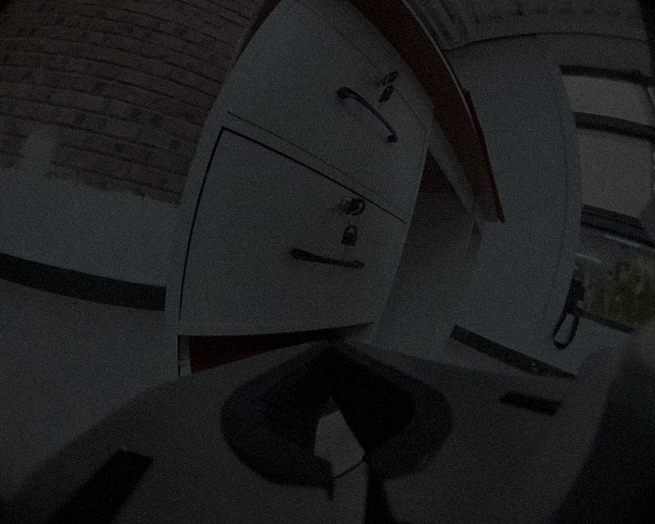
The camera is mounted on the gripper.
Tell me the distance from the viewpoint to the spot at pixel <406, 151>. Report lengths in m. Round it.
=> 0.27 m
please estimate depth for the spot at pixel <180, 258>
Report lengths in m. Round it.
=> 0.13 m
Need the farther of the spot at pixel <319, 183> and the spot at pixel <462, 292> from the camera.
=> The spot at pixel <462, 292>
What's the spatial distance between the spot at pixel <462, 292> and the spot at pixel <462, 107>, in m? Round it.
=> 0.90 m
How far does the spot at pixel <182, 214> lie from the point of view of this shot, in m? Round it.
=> 0.12 m
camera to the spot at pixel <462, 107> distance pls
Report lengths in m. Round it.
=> 0.26 m
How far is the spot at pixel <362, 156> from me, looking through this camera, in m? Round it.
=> 0.22 m
